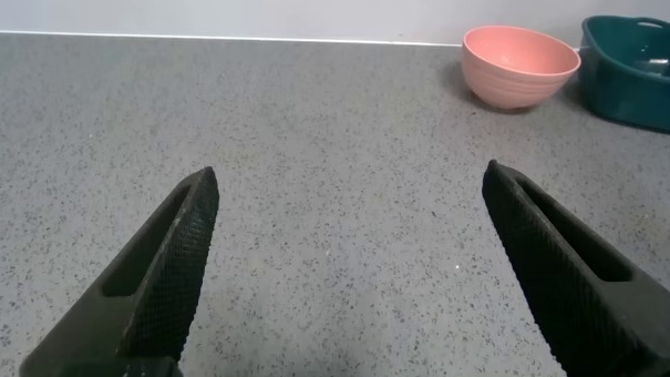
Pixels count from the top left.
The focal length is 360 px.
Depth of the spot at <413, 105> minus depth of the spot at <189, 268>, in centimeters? about 39.6 centimeters
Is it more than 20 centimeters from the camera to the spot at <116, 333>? nope
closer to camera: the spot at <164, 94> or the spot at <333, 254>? the spot at <333, 254>
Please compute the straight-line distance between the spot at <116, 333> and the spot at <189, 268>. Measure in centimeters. about 3.0 centimeters
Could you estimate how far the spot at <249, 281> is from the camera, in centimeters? about 28.9 centimeters
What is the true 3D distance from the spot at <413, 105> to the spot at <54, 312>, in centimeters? about 44.2 centimeters
